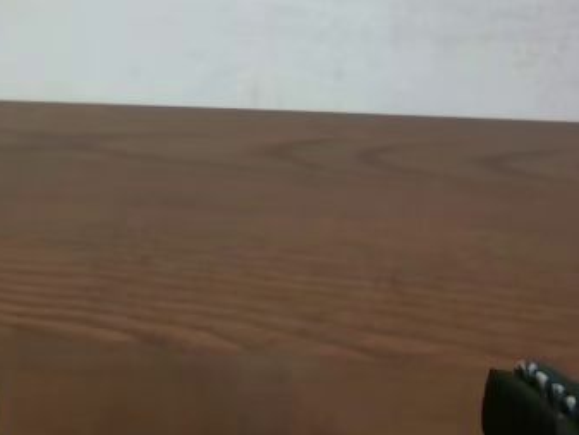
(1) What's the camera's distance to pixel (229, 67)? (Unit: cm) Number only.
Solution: 58.0
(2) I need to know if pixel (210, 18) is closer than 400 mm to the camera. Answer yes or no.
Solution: no
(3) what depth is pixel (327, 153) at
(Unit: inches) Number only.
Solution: 20.9
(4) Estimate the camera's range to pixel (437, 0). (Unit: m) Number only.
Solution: 0.543
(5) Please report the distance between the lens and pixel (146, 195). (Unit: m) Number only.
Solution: 0.455
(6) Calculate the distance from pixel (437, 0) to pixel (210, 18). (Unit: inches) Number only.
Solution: 8.7
